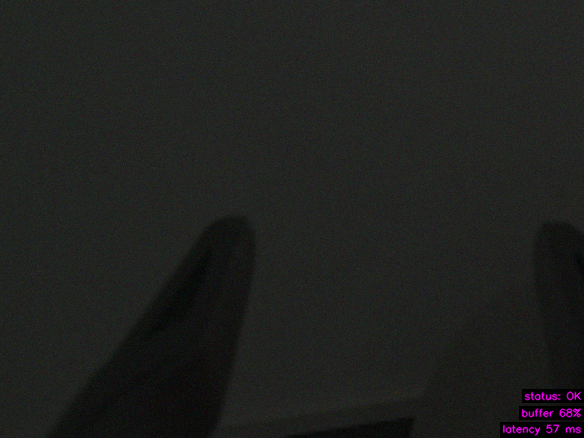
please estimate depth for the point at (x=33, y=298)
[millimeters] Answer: 616 mm
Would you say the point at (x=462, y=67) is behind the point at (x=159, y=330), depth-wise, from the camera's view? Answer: Yes
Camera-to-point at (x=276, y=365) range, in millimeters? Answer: 650 mm
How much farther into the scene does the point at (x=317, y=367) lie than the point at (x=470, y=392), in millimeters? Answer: 344 mm
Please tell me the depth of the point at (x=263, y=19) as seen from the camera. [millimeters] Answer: 510 mm
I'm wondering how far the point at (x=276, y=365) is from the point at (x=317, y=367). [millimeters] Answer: 37 mm
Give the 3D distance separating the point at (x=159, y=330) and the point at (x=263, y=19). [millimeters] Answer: 448 mm
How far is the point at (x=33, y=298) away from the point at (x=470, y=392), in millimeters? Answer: 422 mm
